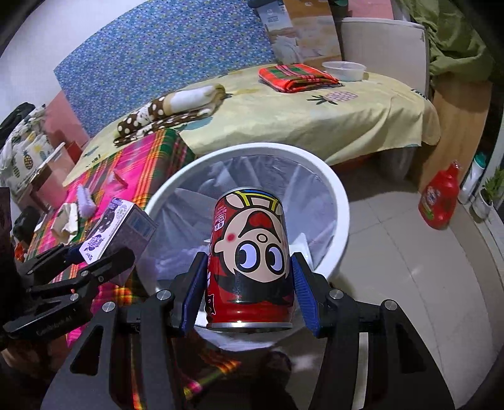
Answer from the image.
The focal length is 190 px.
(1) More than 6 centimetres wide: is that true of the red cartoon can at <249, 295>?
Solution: Nope
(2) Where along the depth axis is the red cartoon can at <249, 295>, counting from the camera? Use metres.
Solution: Maybe 0.084 metres.
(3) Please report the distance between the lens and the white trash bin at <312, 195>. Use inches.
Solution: The depth is 9.2 inches.
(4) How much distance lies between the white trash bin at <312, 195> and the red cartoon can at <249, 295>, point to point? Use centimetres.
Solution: I'd say 18.0 centimetres.
